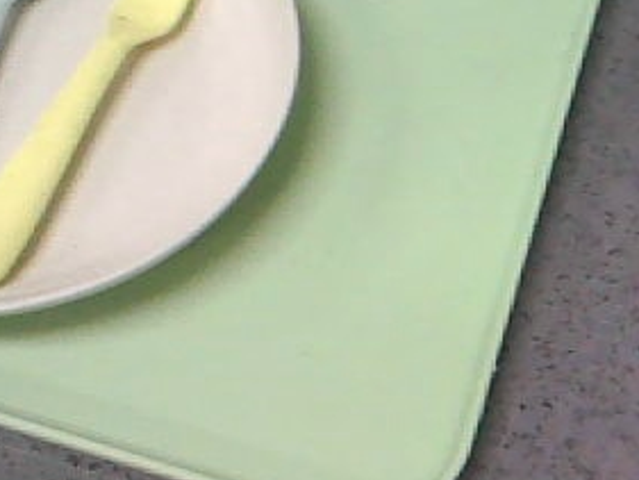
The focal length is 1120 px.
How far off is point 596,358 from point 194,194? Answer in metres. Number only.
0.141
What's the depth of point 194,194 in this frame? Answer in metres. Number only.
0.372
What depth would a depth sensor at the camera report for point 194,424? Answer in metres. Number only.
0.337
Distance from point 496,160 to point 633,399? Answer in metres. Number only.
0.097
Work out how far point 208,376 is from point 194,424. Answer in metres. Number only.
0.016
